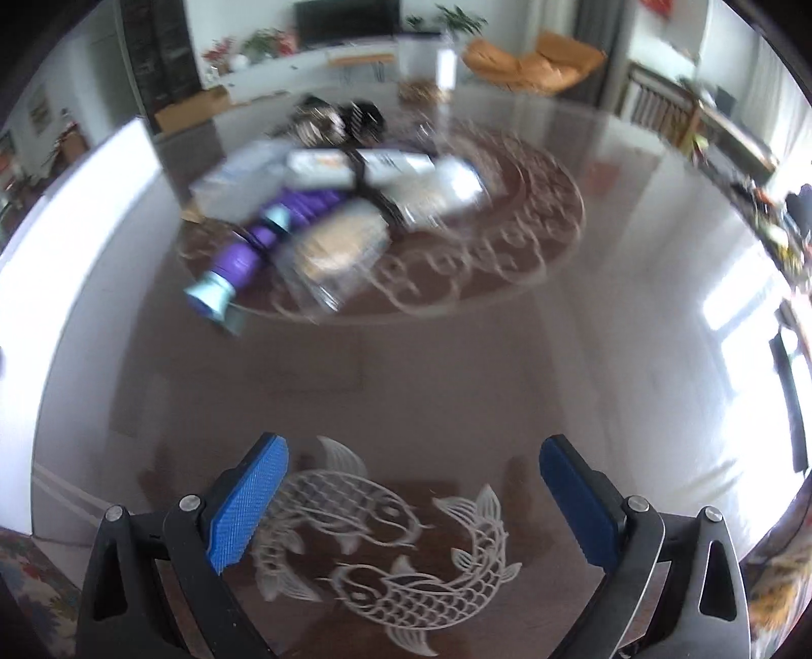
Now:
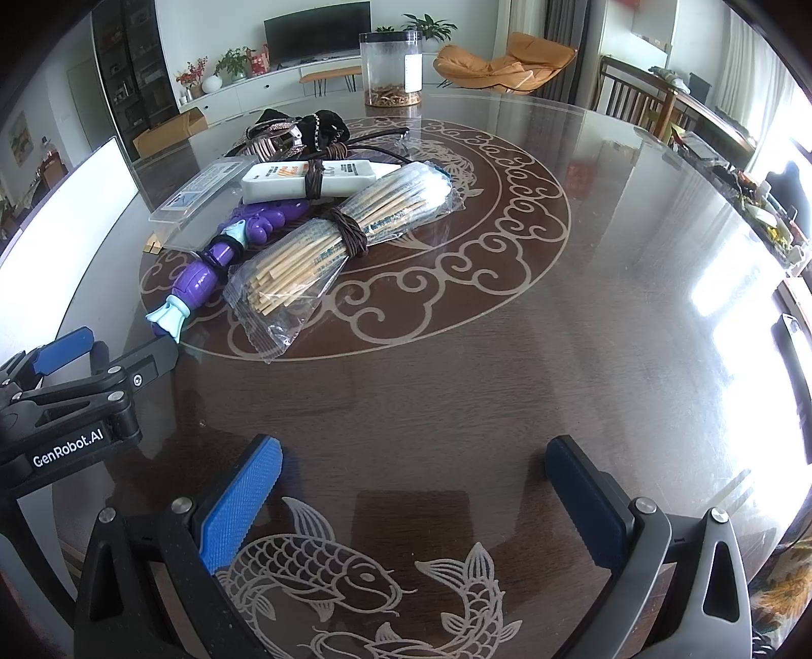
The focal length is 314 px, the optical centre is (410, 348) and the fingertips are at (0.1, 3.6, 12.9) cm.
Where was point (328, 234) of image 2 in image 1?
[374, 218]
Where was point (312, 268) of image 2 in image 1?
[359, 245]
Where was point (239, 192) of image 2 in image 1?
[279, 172]
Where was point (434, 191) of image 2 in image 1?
[468, 186]
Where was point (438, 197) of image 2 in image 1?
[471, 191]
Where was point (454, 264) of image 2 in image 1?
[479, 253]
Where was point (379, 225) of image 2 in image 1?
[419, 212]
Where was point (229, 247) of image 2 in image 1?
[271, 231]
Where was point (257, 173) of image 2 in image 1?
[298, 159]
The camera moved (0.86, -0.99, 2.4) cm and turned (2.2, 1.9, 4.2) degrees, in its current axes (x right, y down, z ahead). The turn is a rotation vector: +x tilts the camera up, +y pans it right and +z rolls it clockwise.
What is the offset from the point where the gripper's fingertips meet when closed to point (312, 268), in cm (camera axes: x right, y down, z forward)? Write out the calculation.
In image 1: (359, 245)
Lens distortion: too large to triangulate
Estimated depth ~ 13.7 cm
Right of the camera ~ -4.6 cm
Down from the camera ~ -3.7 cm
From the fingertips = (right, down, depth) - fingertips = (-4.6, -3.7, 13.7) - (0.1, 3.6, 12.9) = (-4.7, -7.3, 0.8) cm
If I closed now, would that point be between the fingertips? no
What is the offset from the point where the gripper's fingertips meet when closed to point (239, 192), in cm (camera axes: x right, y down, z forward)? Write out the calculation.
In image 1: (279, 172)
Lens distortion: too large to triangulate
Estimated depth ~ 18.5 cm
Right of the camera ~ -12.6 cm
Down from the camera ~ -11.5 cm
From the fingertips = (right, down, depth) - fingertips = (-12.6, -11.5, 18.5) - (0.1, 3.6, 12.9) = (-12.7, -15.1, 5.6) cm
If I closed now, would that point be between the fingertips? no
